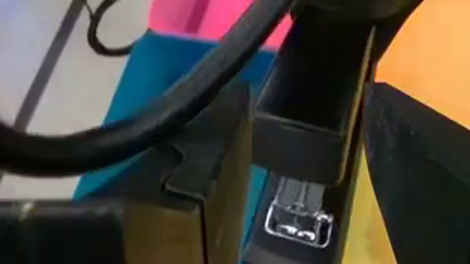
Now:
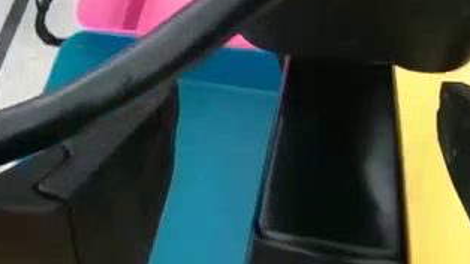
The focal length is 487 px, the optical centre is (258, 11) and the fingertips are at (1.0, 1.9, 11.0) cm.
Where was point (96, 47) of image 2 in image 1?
[168, 47]
